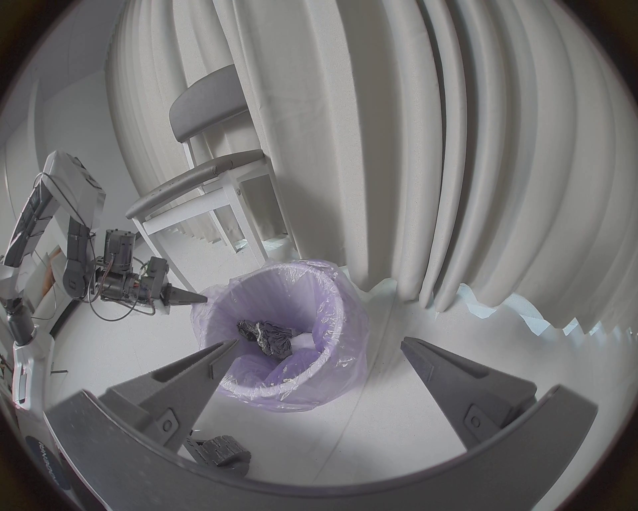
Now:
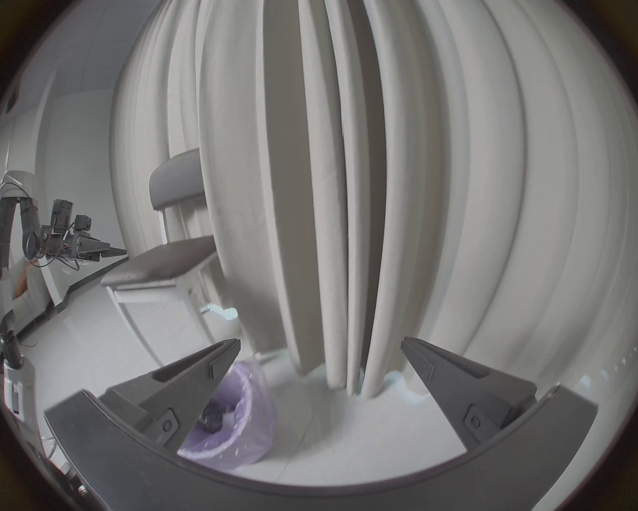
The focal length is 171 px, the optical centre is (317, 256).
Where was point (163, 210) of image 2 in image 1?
[188, 140]
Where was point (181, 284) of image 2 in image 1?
[230, 182]
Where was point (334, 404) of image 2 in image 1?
[404, 320]
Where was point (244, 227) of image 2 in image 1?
[299, 115]
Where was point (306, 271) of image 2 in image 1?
[384, 149]
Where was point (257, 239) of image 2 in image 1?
[315, 129]
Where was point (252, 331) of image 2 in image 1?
[305, 247]
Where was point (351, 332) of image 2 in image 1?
[446, 209]
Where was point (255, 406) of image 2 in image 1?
[346, 307]
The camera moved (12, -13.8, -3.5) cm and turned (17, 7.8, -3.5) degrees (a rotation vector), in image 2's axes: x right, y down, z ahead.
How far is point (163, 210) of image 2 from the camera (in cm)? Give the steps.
Same point in image 1: (188, 140)
Lens distortion: too large to triangulate
Depth by eye: about 60.6 cm
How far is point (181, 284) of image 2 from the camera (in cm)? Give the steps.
Same point in image 1: (230, 182)
Lens distortion: too large to triangulate
Depth by eye: about 34.9 cm
